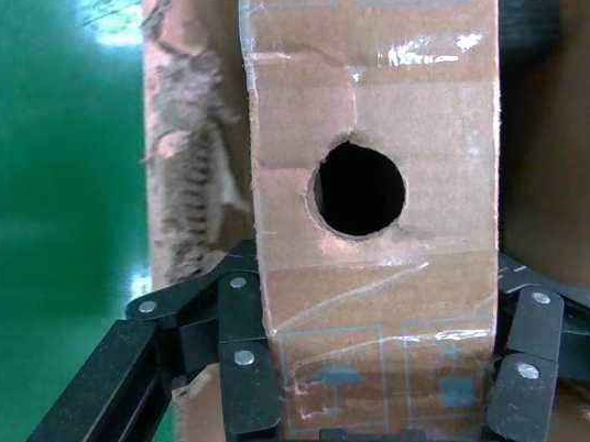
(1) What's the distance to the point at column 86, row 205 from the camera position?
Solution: The point at column 86, row 205 is at a depth of 18.4 inches.
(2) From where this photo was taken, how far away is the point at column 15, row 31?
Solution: The point at column 15, row 31 has a depth from the camera of 17.8 inches.
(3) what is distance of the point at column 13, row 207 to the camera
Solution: The camera depth at the point at column 13, row 207 is 18.7 inches.
